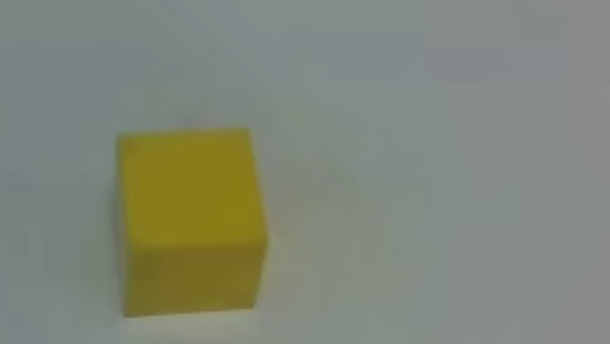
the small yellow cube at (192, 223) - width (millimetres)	41
